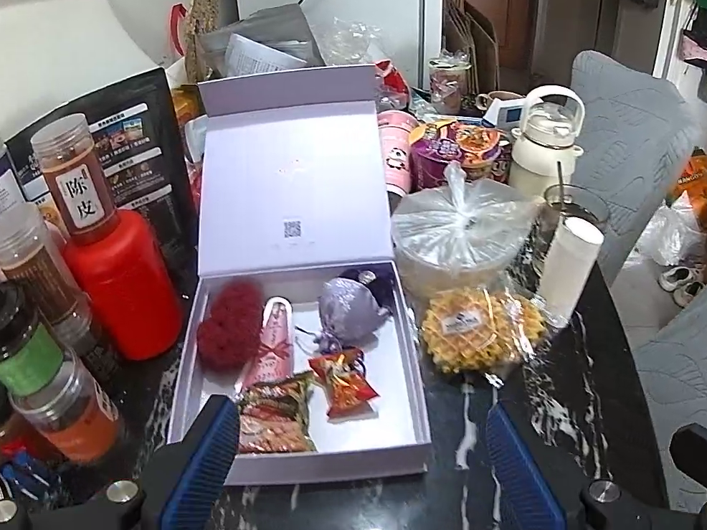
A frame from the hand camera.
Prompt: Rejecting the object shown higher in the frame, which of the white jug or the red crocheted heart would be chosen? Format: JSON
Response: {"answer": "the red crocheted heart"}

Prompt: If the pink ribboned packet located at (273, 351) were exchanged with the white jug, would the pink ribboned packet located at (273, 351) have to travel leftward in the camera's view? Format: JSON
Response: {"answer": "no"}

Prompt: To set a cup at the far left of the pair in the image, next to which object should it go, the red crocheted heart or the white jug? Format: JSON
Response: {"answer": "the red crocheted heart"}

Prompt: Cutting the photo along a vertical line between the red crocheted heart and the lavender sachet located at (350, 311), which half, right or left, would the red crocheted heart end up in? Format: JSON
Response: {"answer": "left"}

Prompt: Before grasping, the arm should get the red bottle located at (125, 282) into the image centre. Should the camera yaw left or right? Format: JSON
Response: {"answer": "left"}

